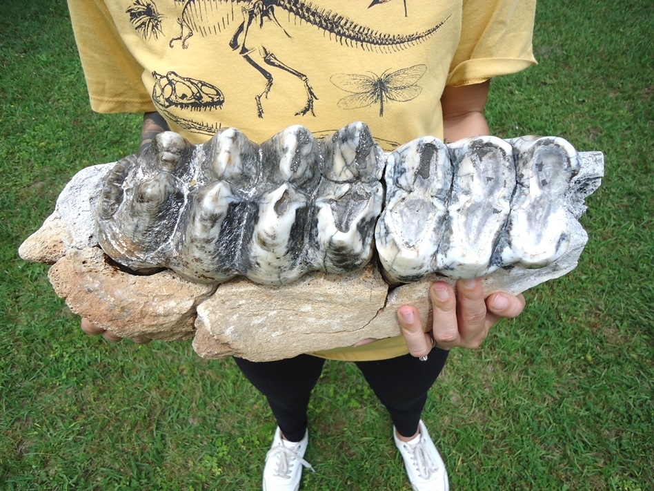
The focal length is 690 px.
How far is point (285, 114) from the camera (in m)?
0.478
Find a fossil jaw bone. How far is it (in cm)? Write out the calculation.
Pixel: (338, 205)
Edge pixels: (96, 215), (569, 201)
Size in pixels = √((569 - 96)² + (215 - 201)²) = 473 px
Physical size ≈ 28.5 cm
Depth = focal length · physical size / size in pixels = 690 · 28.5 / 473 = 41.6 cm
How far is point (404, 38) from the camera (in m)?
0.456
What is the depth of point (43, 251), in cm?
46.0
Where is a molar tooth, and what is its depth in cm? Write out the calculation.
Pixel: (347, 200)
Edge pixels: (336, 272), (358, 123)
Size in pixels = √((358 - 336)² + (272 - 123)²) = 151 px
Physical size ≈ 9.2 cm
Depth = focal length · physical size / size in pixels = 690 · 9.2 / 151 = 42.0 cm
